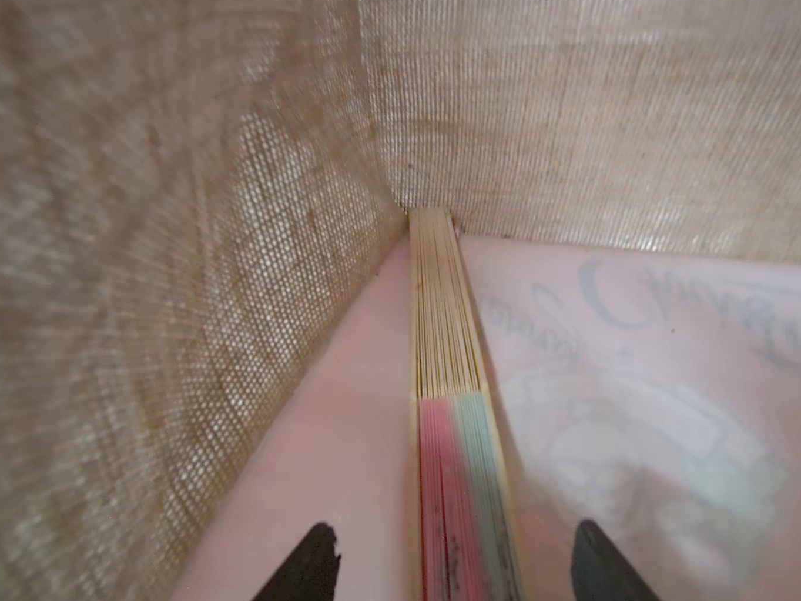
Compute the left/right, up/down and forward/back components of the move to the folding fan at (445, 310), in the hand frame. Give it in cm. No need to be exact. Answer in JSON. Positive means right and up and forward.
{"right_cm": -1, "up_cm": 1, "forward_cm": 9}

